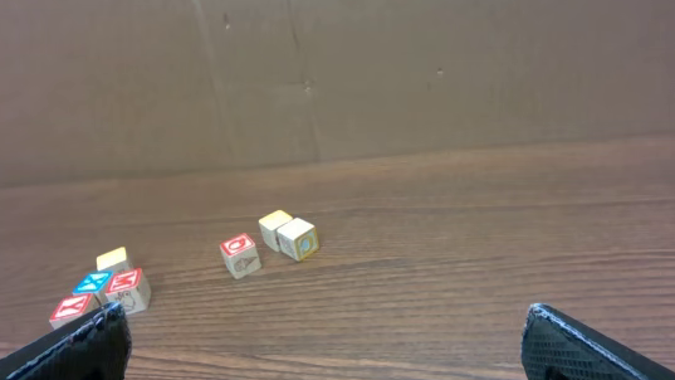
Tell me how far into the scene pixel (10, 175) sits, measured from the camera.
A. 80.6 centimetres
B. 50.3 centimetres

A.

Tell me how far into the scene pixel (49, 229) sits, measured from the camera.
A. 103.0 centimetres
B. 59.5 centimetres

B.

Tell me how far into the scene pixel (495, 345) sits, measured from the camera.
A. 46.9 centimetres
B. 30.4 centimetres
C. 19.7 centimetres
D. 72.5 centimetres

B.

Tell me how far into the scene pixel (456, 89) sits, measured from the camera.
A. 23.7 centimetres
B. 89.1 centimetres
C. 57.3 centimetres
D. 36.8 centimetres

C.

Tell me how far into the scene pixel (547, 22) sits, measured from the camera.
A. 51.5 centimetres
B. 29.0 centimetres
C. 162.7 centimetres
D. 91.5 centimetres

A.

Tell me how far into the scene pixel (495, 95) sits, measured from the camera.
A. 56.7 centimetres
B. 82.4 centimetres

A.

